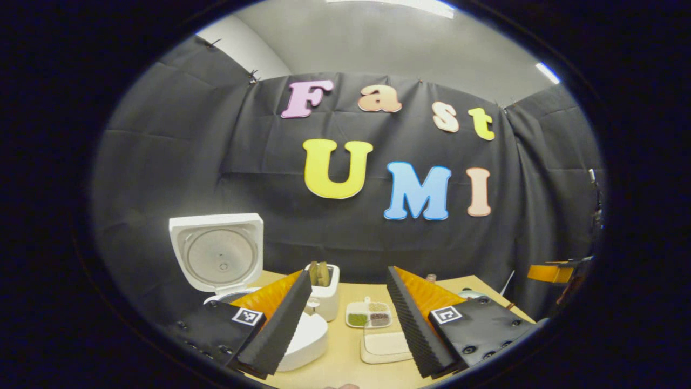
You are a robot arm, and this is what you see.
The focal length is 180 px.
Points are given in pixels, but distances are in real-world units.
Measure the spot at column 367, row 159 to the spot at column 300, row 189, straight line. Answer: 15.1 inches
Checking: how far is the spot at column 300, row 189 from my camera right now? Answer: 33.6 inches
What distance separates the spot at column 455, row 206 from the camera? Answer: 31.7 inches
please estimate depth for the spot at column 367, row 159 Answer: 33.2 inches
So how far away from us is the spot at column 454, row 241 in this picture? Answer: 31.7 inches
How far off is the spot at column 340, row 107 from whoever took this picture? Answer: 33.2 inches
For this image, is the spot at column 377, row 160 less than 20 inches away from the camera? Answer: no
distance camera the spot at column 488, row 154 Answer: 30.4 inches
